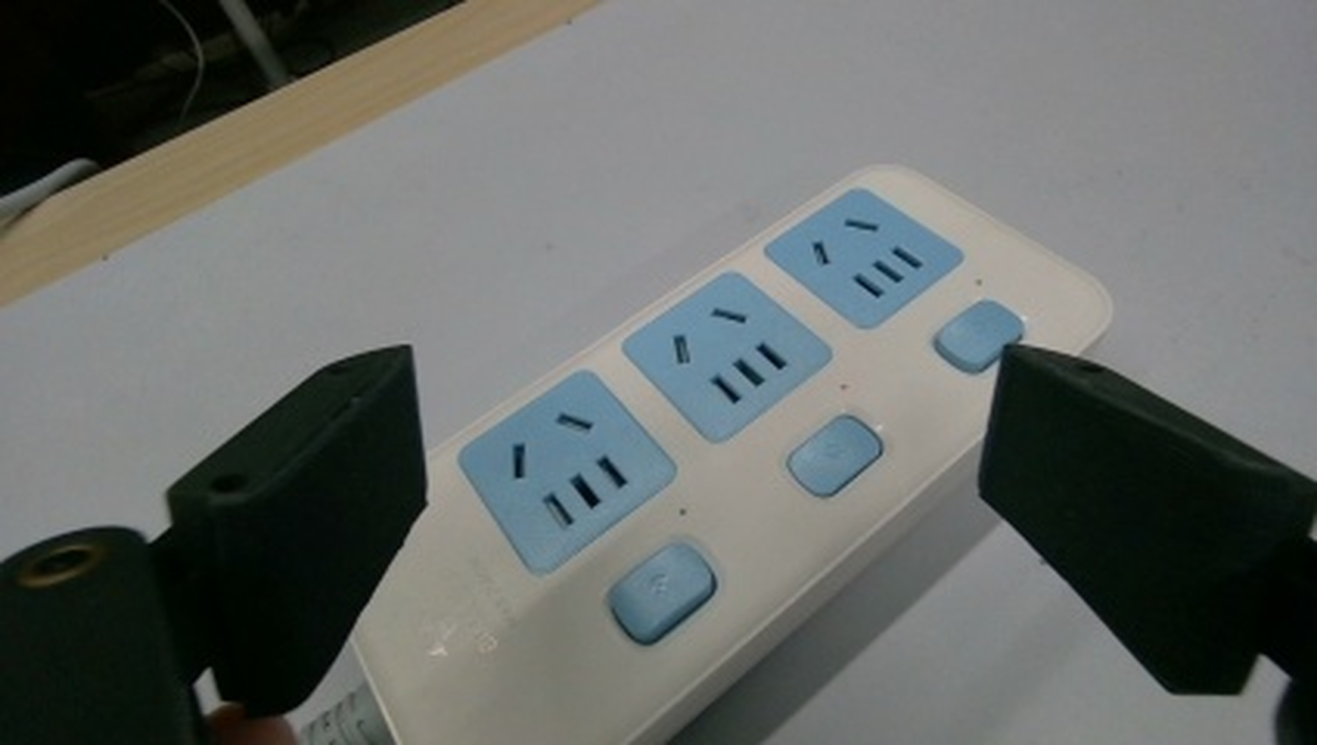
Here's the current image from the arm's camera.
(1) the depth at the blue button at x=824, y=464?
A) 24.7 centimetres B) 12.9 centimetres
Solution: B
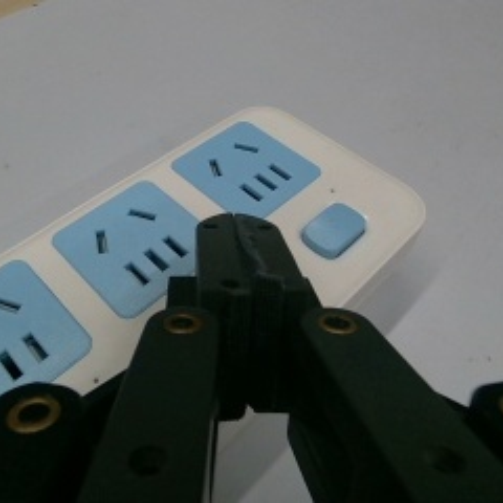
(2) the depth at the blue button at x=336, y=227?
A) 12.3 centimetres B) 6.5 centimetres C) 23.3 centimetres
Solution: A
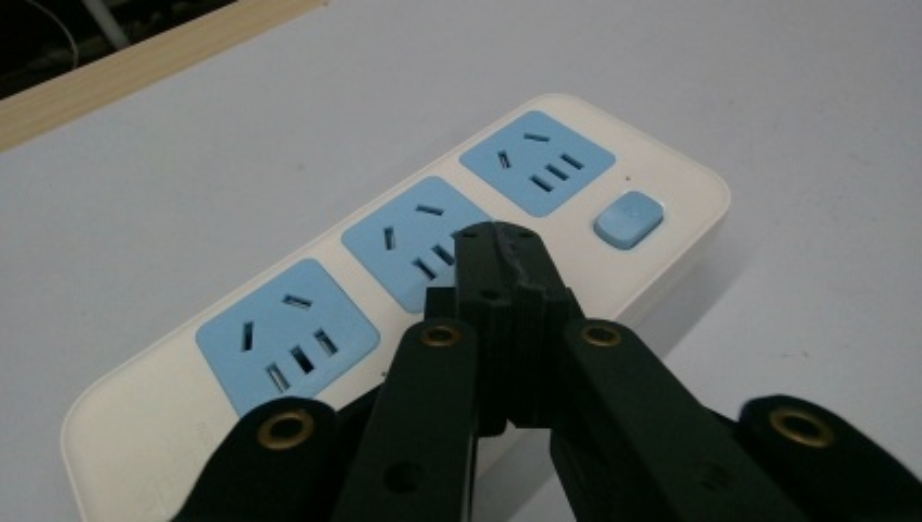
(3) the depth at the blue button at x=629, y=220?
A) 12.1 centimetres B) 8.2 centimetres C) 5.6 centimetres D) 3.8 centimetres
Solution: A
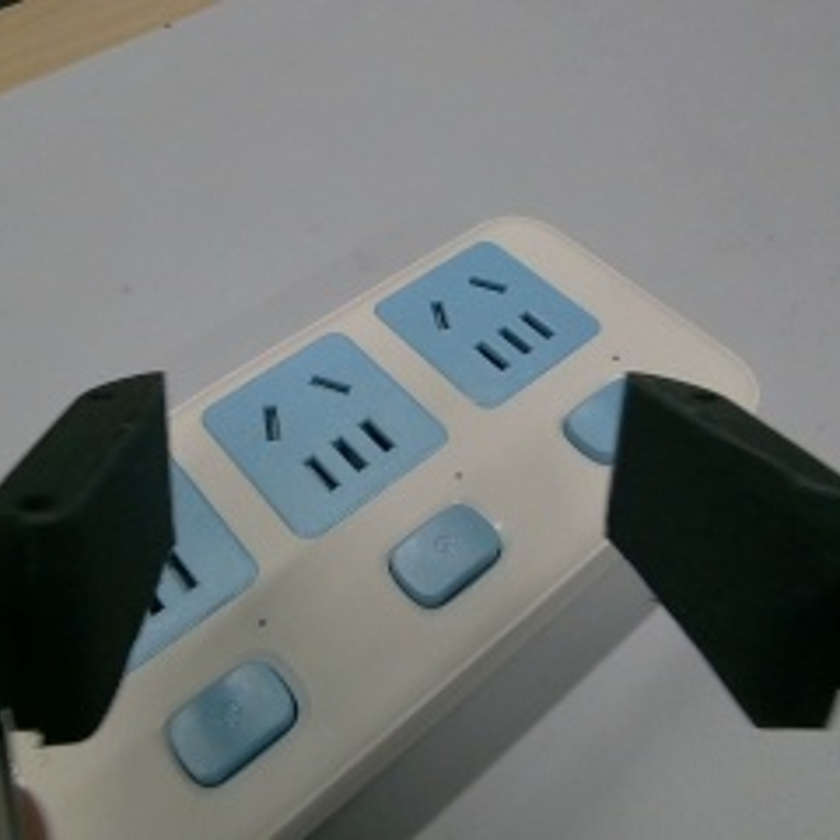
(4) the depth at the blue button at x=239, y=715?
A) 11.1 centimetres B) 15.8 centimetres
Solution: A
